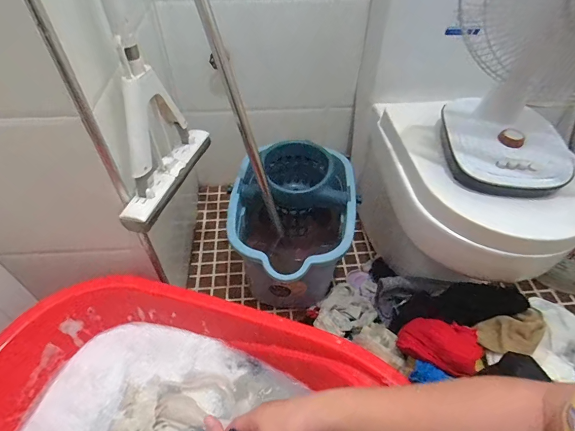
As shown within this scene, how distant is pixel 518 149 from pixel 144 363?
2.737 feet

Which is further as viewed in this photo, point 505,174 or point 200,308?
point 200,308

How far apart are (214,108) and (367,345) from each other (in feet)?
2.632

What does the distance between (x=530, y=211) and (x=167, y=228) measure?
94.9cm

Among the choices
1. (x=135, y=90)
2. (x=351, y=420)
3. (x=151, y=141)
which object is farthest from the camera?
(x=151, y=141)

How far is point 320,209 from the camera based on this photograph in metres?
0.871

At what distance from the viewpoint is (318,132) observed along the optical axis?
1113 millimetres

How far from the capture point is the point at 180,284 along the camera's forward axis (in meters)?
0.994

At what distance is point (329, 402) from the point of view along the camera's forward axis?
358 millimetres

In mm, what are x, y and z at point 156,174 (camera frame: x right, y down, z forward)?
(-243, -76, 647)

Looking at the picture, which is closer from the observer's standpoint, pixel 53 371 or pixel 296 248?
pixel 53 371

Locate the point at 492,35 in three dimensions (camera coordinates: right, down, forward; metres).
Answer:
(0.275, -0.242, 0.467)

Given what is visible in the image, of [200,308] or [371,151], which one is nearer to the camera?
[200,308]

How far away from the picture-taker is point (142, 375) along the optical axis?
70.9 cm

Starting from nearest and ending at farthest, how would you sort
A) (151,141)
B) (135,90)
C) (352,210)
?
(135,90) → (151,141) → (352,210)

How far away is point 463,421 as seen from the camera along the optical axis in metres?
0.325

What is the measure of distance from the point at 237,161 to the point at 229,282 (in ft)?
1.366

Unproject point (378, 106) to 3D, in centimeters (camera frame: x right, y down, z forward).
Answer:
(23.2, -28.0, 89.1)

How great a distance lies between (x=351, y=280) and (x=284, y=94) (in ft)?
1.903

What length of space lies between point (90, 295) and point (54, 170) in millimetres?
267

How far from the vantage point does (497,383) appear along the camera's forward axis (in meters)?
0.332

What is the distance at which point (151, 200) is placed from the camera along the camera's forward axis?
612mm

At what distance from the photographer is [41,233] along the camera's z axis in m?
0.670
